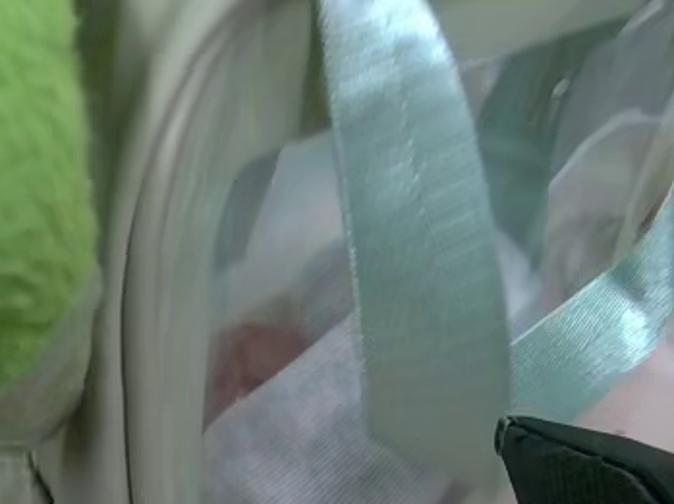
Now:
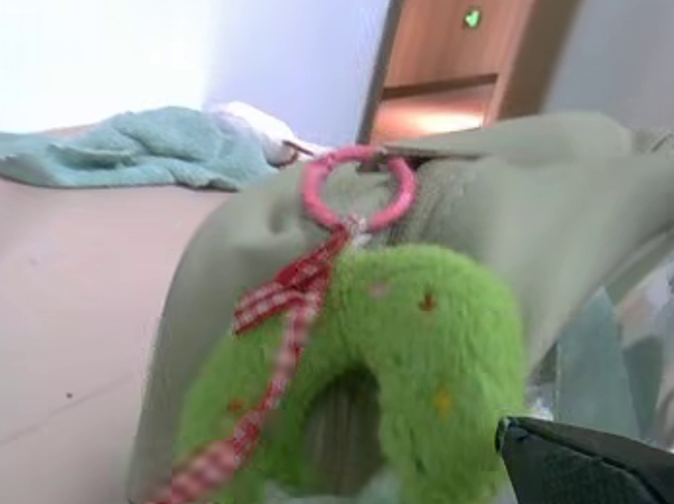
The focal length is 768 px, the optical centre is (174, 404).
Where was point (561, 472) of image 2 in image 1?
on the gripper
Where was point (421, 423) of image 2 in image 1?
moved
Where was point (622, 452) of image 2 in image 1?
on the gripper
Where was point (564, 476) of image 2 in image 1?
on the gripper
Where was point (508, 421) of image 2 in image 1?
on the gripper
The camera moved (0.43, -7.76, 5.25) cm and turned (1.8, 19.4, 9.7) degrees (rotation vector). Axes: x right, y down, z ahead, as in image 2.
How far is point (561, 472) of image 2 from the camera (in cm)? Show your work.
In image 1: it moves with the camera, so can't triangulate
Depth: about 8.8 cm
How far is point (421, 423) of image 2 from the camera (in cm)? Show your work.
In image 1: it moved, so can't triangulate
Depth: about 12.0 cm
